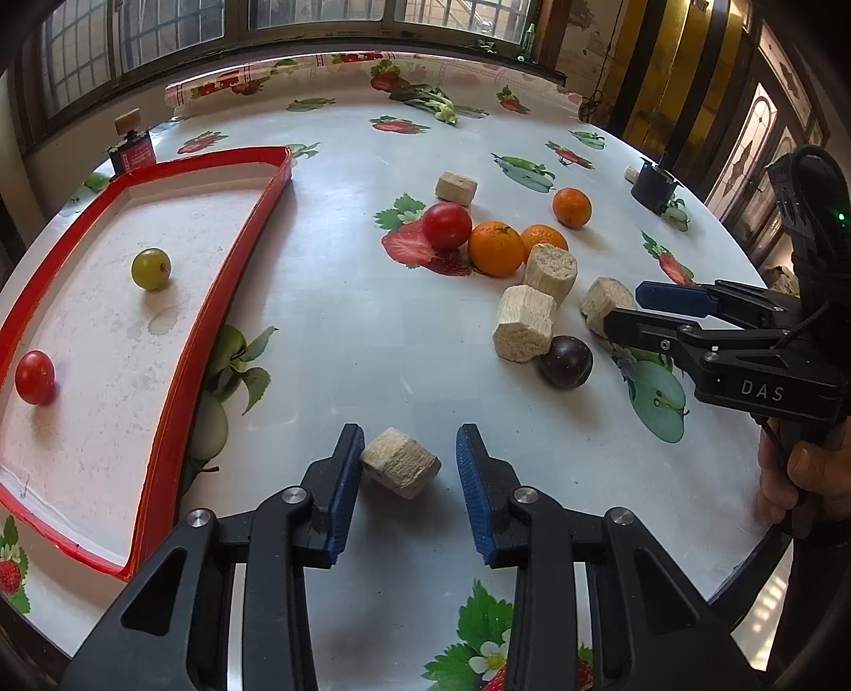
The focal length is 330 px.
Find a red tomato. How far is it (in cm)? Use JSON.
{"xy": [447, 224], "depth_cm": 18.6}
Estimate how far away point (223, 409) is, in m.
0.127
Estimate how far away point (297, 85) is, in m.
0.422
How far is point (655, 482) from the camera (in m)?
0.126
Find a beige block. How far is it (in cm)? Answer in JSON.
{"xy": [397, 461], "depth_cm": 10.6}
